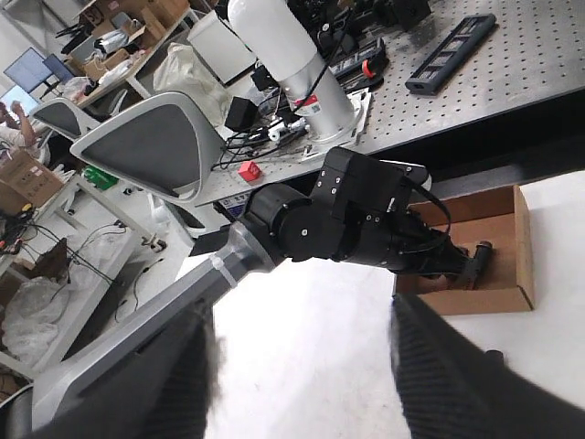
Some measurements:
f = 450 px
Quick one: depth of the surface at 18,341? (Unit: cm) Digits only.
226.7
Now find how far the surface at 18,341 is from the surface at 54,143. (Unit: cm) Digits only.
208.3
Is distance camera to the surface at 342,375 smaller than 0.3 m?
no
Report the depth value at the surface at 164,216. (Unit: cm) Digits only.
169.7
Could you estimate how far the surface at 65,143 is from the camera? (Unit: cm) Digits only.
386.6
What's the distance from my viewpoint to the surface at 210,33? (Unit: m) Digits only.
3.310
